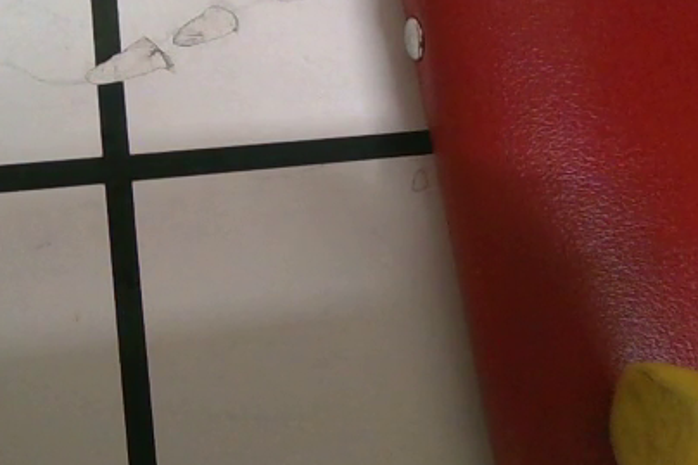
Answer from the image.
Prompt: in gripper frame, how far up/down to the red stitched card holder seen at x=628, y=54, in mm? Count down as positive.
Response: -40

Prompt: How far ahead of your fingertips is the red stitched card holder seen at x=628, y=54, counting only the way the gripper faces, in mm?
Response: 28

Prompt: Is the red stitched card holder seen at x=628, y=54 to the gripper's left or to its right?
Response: right

